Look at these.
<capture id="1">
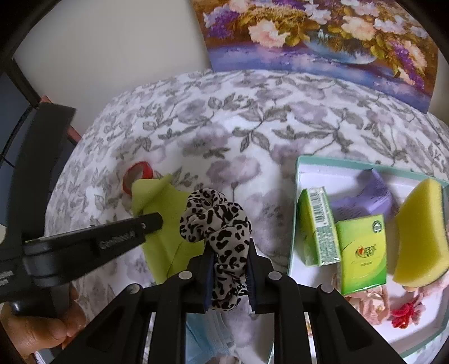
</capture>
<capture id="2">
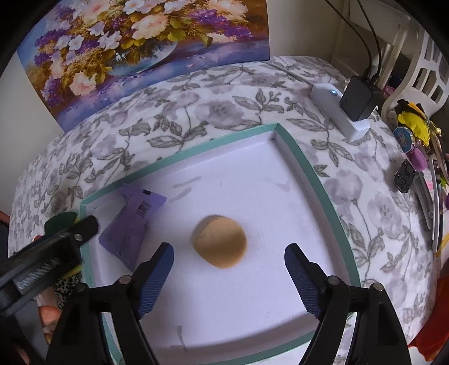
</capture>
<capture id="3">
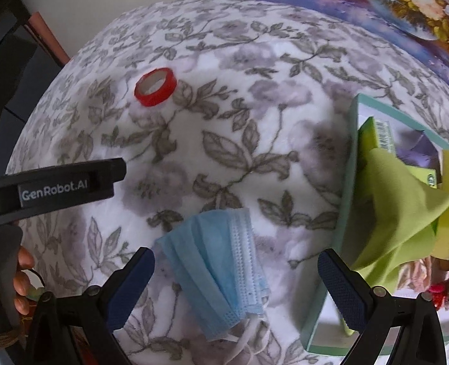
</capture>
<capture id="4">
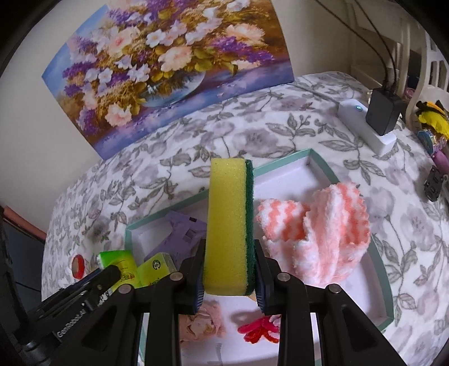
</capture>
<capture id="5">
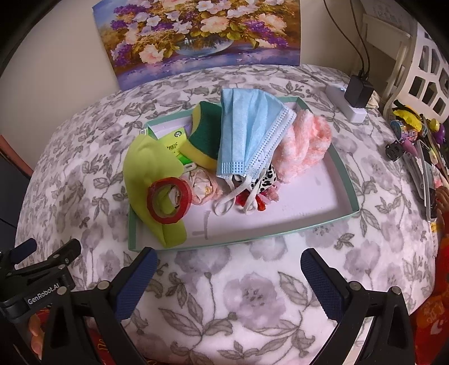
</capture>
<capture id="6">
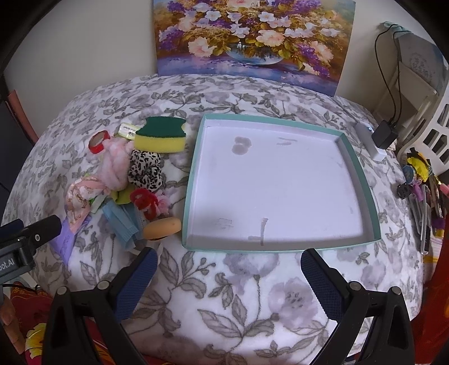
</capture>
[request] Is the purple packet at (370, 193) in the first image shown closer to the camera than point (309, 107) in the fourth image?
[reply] Yep
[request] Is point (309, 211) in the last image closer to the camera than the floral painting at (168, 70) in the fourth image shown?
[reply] Yep
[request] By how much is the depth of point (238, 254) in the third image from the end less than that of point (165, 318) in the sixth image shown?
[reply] 2.9 inches
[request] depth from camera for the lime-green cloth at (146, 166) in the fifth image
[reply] 7.9 inches
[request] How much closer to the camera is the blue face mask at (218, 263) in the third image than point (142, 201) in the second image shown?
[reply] 1.7 inches
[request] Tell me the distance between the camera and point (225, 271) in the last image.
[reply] 7.8 inches
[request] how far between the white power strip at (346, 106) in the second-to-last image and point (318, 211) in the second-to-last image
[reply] 10.3 inches
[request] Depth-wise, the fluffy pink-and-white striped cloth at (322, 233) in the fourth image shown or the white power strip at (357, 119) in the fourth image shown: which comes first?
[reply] The fluffy pink-and-white striped cloth
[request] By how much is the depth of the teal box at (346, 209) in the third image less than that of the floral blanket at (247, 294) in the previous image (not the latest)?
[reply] 1.9 inches
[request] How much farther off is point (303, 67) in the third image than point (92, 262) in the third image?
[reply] 1.3 inches
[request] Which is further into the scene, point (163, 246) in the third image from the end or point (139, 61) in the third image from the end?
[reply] Point (139, 61) in the third image from the end
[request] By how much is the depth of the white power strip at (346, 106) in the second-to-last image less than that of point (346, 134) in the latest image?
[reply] 2.8 inches
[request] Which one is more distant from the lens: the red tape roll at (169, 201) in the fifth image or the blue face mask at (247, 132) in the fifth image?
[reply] The red tape roll
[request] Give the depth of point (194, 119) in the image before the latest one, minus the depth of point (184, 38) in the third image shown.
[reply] -1.3 inches
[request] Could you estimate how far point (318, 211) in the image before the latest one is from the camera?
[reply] 8.1 inches
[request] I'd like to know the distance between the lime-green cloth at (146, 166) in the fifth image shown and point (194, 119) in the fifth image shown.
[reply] 3.8 inches
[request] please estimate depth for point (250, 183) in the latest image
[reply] 10.0 inches
